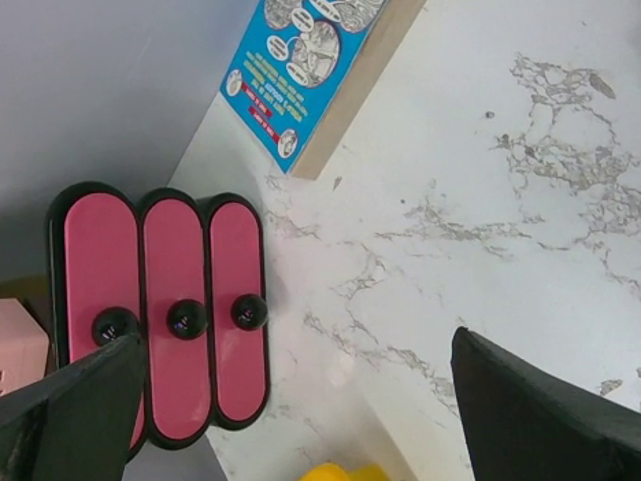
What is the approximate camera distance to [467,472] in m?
0.342

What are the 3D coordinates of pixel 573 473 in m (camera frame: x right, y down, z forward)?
(0.039, 0.036, 0.081)

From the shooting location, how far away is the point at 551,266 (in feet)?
1.020

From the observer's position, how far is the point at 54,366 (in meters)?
0.331

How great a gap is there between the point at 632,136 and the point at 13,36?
39.7 cm

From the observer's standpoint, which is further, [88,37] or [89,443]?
[88,37]

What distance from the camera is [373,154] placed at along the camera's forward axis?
1.293ft

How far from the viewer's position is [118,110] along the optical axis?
46.9cm

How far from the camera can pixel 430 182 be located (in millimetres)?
363

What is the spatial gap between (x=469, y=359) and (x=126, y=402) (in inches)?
3.36

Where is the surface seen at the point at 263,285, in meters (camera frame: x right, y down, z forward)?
(-0.050, 0.040, 0.464)

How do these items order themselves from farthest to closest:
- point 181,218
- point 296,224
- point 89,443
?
point 296,224 → point 181,218 → point 89,443

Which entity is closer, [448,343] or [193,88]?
[448,343]

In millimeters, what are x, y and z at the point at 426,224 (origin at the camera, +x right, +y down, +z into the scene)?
(71, -11, 365)

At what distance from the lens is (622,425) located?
0.081 meters

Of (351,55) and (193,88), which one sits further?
(193,88)

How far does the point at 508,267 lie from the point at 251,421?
24.8cm

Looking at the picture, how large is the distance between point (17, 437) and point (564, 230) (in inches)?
11.61

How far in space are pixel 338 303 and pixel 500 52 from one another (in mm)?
204

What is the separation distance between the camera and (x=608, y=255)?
29.1cm

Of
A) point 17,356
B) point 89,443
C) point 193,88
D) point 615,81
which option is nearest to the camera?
point 89,443

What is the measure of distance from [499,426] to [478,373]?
0.016 metres

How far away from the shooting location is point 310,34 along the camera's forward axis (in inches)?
15.76
